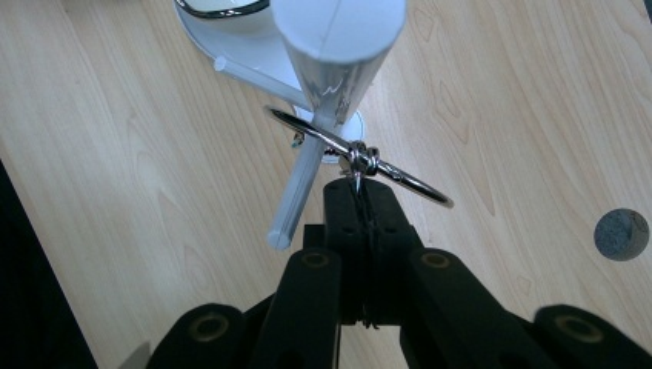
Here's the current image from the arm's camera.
What's the distance to the slanted peg at pixel (297,191) from the camera position?
about 83 millimetres
Estimate how far from the lens the surface at (588,237) is.
about 310 millimetres
The surface at (169,156) to the slanted peg at pixel (297,191), how far?
about 263 millimetres
What's the depth to the surface at (622,305)?
about 316 millimetres
I'm trying to tell which is farther from the camera, the surface at (39,349) or the surface at (239,69).
the surface at (39,349)
